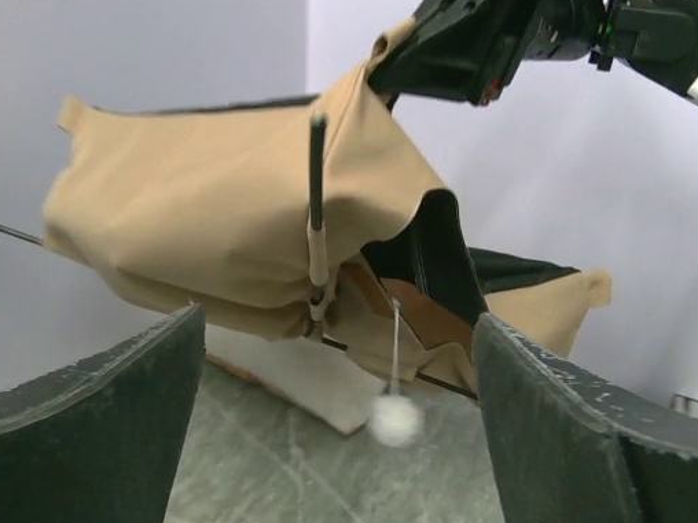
Q1. What is the depth value of pixel [415, 294]?
(a) 66 centimetres
(b) 104 centimetres
(c) 164 centimetres
(d) 42 centimetres
A1. (d)

Q2. I'm trying to figure out if pixel [377, 390] or the tent at [194, 221] is closer to the camera. Which?
(a) the tent at [194, 221]
(b) pixel [377, 390]
A2. (a)

Q3. Depth to pixel [308, 408], please.
(a) 137 centimetres
(b) 254 centimetres
(c) 74 centimetres
(d) 40 centimetres
A3. (c)

Q4. I want to know how far pixel [384, 411] is from the camera.
(a) 57 centimetres
(b) 85 centimetres
A4. (a)

Q5. Find the depth of pixel [536, 196].
(a) 83 centimetres
(b) 165 centimetres
A5. (a)

Q6. Along the viewing direction, how far away is pixel [664, 161]?
(a) 73 centimetres
(b) 49 centimetres
(c) 161 centimetres
(d) 108 centimetres
A6. (a)

Q7. Distance of pixel [559, 397] relative to the tent at [194, 221]?
(a) 30 centimetres
(b) 65 centimetres
A7. (a)

